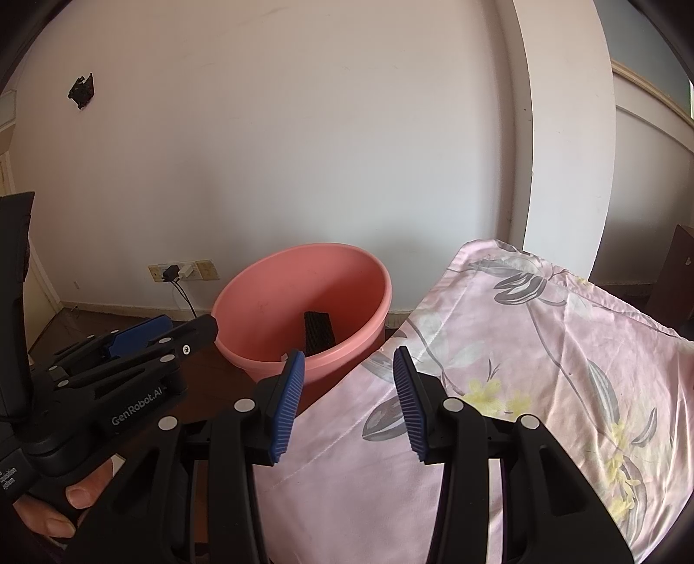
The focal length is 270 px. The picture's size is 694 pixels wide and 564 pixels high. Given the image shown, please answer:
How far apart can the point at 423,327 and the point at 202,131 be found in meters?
0.781

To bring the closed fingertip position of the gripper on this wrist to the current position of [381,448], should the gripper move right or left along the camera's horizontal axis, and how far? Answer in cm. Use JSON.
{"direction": "right", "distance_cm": 2.5}

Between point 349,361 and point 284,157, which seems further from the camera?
point 284,157

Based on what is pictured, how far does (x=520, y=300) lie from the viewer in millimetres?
280

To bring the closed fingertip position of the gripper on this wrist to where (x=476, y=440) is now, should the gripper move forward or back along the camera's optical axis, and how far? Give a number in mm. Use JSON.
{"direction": "back", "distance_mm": 70}

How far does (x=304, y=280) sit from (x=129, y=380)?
356mm

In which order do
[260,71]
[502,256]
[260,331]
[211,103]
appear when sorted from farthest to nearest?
[211,103], [260,71], [260,331], [502,256]

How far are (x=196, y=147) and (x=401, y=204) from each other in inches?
24.88

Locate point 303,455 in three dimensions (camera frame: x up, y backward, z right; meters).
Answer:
(-0.133, -0.177, -0.034)

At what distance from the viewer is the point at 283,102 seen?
0.541 metres

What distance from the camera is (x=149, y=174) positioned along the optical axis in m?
0.703

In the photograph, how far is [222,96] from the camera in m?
0.533

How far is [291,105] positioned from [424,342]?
2.037 feet

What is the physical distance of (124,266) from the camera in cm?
102.6

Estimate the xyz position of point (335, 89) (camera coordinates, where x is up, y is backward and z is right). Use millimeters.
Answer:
(466, -510, -29)

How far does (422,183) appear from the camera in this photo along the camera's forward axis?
24.54 inches

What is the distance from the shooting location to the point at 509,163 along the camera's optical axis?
0.533 metres

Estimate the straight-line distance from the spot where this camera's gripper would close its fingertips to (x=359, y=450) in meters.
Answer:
0.105

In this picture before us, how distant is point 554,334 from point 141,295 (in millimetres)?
1623

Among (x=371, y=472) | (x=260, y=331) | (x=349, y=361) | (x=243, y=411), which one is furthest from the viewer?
(x=260, y=331)

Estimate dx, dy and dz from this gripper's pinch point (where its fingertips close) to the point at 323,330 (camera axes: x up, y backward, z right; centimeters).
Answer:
(-3.5, -30.1, -4.0)

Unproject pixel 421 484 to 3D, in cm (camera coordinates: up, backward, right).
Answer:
(-14.5, -15.0, 5.4)

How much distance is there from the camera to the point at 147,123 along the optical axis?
1.898ft

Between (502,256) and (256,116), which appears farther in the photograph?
(256,116)

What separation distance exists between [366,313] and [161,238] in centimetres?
94.4

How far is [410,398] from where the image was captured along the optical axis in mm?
88

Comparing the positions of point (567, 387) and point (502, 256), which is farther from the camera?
point (502, 256)
